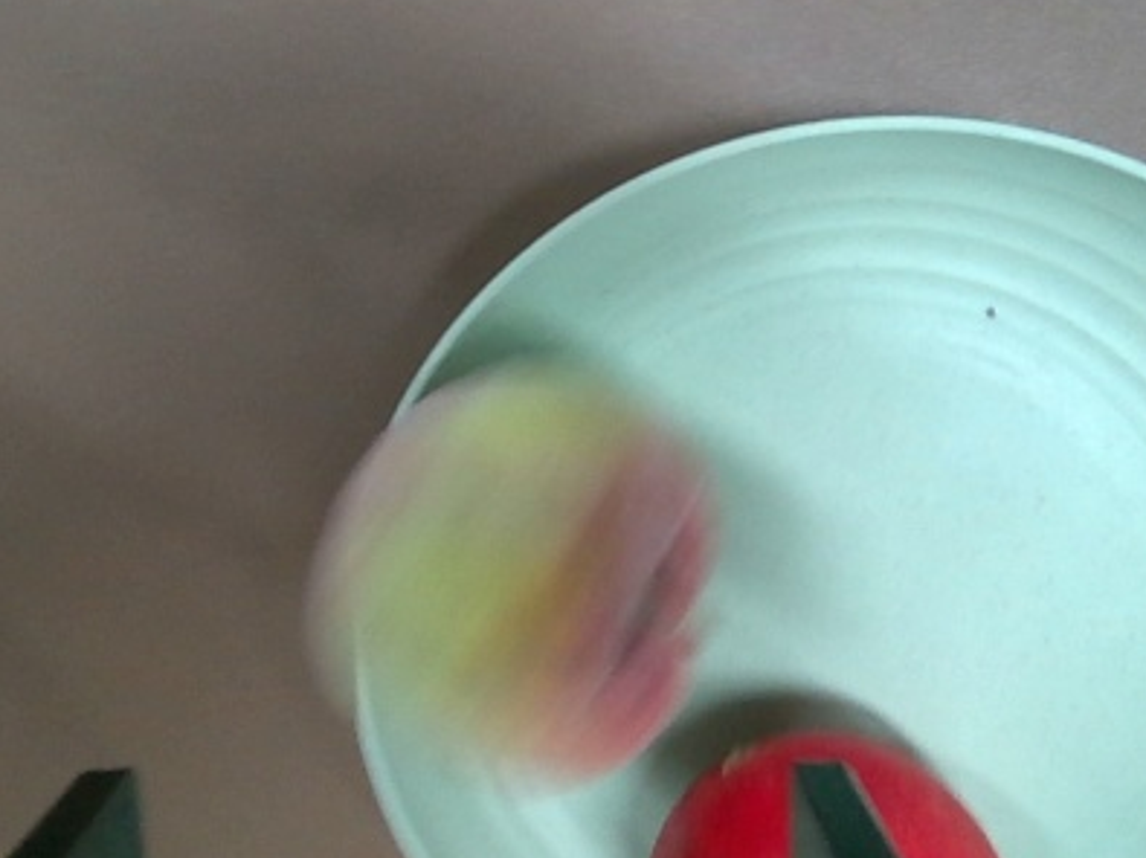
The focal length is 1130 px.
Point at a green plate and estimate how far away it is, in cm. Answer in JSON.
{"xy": [1092, 500], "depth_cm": 23.4}
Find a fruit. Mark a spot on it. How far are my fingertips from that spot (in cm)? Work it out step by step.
Where the fingertips would meet: pixel (466, 789), depth ~ 16.4 cm
Fruit: pixel (512, 557), depth ~ 21.2 cm
Ahead = object depth - fingertip depth = 21.2 - 16.4 = 4.8 cm
Right of the fingertips ~ 0.5 cm
Down from the fingertips ~ -2.6 cm
Total distance = sqrt(ahead**2 + right**2 + down**2) = sqrt(4.8**2 + 0.5**2 + (-2.6)**2) = 5.5 cm
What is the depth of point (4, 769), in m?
0.30
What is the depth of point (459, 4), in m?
0.24
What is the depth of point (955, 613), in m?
0.24
